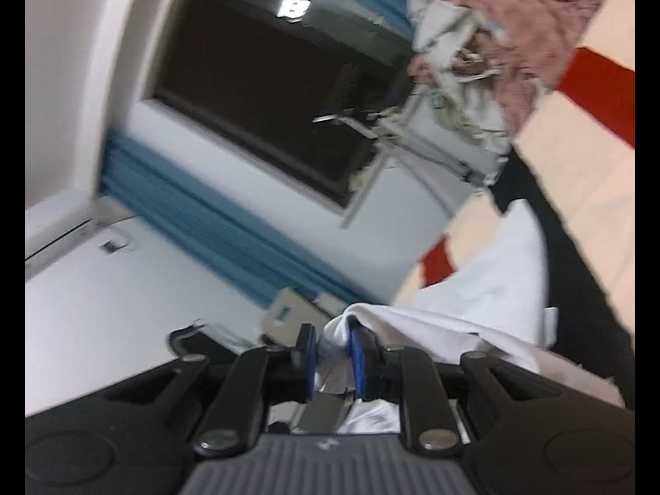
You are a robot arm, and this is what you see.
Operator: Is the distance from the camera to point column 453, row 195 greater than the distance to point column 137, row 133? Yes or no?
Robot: no
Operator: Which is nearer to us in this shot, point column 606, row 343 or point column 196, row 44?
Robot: point column 606, row 343
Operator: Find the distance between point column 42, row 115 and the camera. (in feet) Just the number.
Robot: 5.1
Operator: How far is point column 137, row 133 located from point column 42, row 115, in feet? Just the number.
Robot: 2.1
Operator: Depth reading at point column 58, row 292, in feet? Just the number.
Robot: 5.2
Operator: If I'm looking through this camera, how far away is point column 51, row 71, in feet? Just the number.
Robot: 4.8
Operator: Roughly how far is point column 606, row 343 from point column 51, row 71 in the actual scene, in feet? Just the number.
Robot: 7.8
